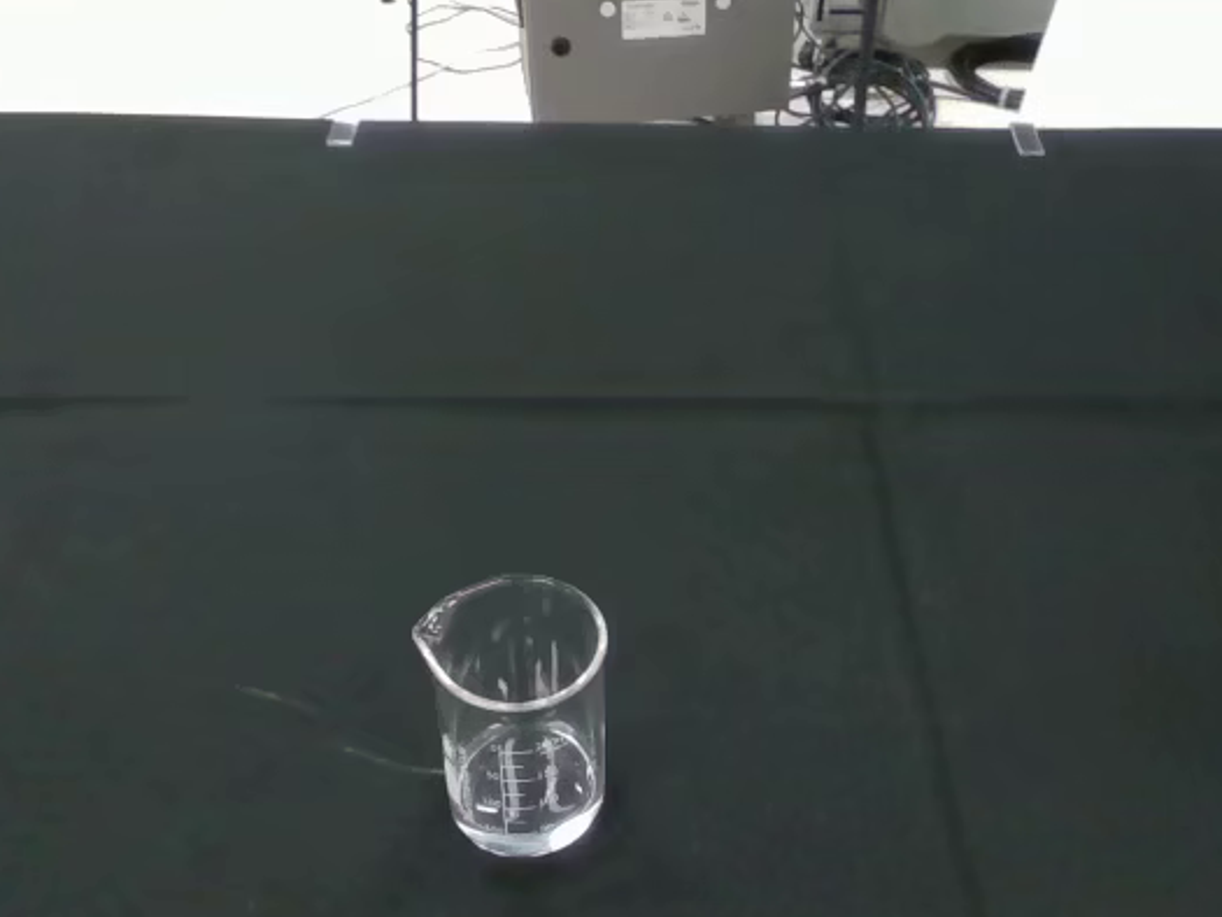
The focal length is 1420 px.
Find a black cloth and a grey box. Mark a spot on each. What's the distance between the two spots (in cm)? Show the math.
Black cloth: at (964, 478), depth ≈ 75.3 cm
Grey box: at (604, 66), depth ≈ 214.9 cm
Offset across the image ≈ 66.9 cm
Depth offset = 214.9 - 75.3 = 139.6 cm
Straight-line distance = √(offset across the image² + depth offset²) = √(66.9² + 139.6²) = 154.8 cm
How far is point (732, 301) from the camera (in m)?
0.871
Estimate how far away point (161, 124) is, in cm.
101.1
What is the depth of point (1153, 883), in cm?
57.2
